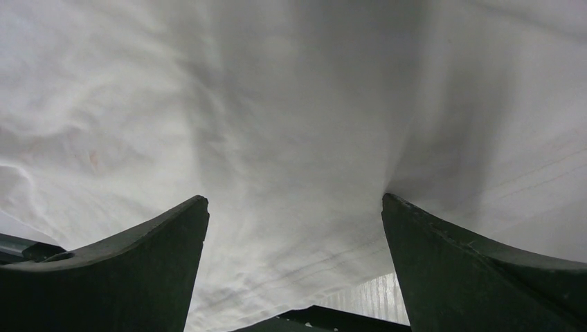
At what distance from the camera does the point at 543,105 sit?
0.363ft

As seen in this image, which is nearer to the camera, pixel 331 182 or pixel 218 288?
pixel 331 182

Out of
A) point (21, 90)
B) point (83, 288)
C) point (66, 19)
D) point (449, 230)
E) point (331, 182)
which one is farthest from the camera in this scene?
point (21, 90)

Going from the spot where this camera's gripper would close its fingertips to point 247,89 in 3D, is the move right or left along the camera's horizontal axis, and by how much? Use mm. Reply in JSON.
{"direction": "left", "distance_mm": 25}

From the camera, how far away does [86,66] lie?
19.3cm

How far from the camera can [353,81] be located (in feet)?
0.438

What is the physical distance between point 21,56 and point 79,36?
2.72 inches

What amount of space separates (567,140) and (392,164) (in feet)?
0.215

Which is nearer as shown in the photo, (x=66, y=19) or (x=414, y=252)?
(x=414, y=252)

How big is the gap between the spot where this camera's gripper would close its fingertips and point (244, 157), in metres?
0.045

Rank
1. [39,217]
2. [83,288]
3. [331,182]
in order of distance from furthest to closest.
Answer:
[39,217] → [331,182] → [83,288]

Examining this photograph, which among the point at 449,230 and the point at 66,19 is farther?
the point at 66,19

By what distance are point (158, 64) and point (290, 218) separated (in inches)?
4.68

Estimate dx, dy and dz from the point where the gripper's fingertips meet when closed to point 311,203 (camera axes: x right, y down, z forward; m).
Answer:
(0.010, 0.003, 0.021)

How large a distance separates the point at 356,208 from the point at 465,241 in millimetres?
76

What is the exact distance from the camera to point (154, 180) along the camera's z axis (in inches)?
8.46

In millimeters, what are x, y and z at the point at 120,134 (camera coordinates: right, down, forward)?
(-123, -23, 208)

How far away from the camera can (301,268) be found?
0.639ft

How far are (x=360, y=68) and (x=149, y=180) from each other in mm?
169

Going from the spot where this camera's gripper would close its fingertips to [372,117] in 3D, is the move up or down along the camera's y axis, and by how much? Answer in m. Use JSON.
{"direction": "up", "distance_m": 0.040}

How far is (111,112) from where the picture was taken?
203 mm

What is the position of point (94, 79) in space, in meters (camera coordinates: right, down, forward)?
(-0.134, -0.059, 0.196)

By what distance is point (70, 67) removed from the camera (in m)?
0.200

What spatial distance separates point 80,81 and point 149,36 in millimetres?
77

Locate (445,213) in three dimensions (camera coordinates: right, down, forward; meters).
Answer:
(0.072, 0.022, 0.142)

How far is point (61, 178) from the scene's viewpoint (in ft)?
0.866

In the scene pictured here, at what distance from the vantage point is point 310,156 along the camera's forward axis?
0.158m
